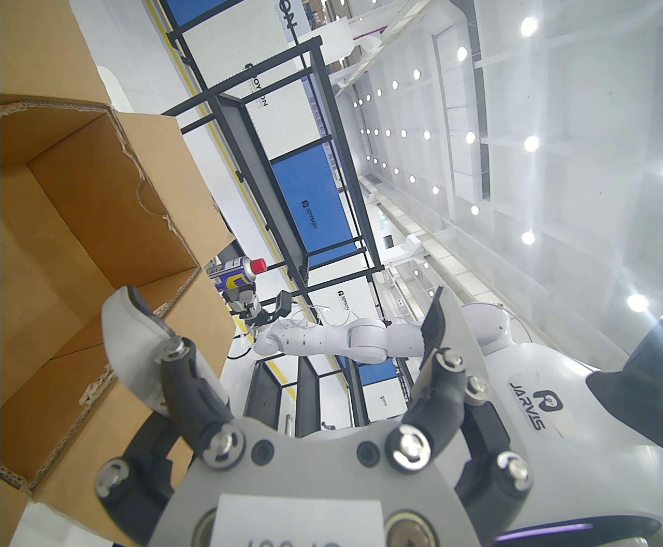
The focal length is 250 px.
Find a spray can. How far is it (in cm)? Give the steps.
Pixel: (238, 272)
Edge pixels: (234, 259), (242, 285)
Span in pixels = sqrt((242 - 234)^2 + (285 - 259)^2) = 27 px
Physical span: about 6.7 cm
Distance = focal length * physical span / span in pixels = 250 * 6.7 / 27 = 62.0 cm
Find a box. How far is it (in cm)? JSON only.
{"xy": [106, 202], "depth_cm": 32.6}
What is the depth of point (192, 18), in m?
2.117
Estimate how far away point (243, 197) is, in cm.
288.8
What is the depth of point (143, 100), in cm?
159.4
